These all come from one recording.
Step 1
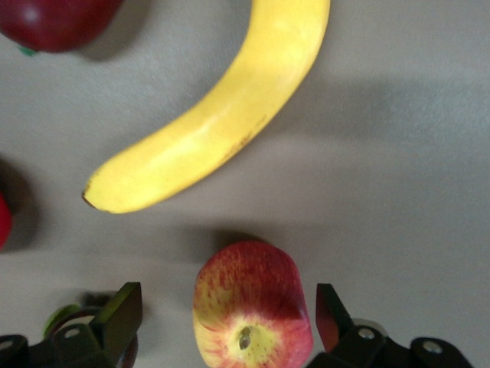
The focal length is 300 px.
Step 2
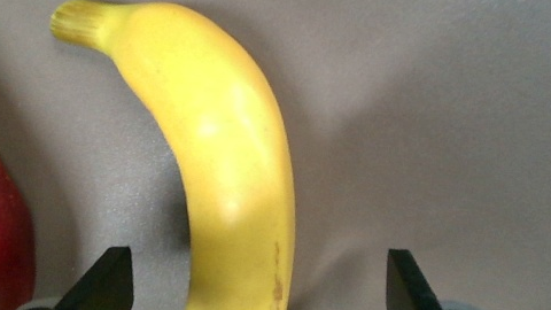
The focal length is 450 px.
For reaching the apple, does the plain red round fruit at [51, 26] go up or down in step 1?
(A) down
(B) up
(A)
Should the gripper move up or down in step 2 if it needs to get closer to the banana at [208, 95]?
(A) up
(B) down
(A)
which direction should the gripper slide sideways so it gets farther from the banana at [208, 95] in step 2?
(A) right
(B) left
(A)
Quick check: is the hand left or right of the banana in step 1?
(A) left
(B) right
(B)
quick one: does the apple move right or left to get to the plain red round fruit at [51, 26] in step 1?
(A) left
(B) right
(A)
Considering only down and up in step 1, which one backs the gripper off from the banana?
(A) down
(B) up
(A)
